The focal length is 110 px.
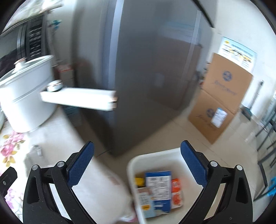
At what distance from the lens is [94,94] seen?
0.675 feet

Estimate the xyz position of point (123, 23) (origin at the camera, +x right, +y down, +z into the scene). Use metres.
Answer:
(-0.031, -0.185, 0.162)

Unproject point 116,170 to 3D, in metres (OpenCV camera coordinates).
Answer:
(-0.107, 0.287, 0.460)

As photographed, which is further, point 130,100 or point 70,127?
point 130,100

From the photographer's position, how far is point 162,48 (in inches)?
11.11

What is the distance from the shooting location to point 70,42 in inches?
19.81

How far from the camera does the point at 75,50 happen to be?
43.3 centimetres

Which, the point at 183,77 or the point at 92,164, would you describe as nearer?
the point at 92,164

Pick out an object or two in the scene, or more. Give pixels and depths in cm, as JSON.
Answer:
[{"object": "white bin", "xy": [138, 160], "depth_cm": 26.2}, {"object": "orange packet", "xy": [177, 193], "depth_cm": 29.6}, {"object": "grey refrigerator", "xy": [138, 69], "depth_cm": 27.1}]

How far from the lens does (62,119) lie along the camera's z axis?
0.265 metres

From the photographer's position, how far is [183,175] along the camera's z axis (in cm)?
32.9

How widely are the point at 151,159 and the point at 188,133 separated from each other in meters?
0.564

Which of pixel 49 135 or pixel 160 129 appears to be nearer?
pixel 49 135

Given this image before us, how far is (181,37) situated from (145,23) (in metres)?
0.202

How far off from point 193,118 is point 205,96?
0.762ft

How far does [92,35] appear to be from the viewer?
9.40 inches

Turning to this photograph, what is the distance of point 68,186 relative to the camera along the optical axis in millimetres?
42

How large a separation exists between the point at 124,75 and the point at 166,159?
11.11 inches
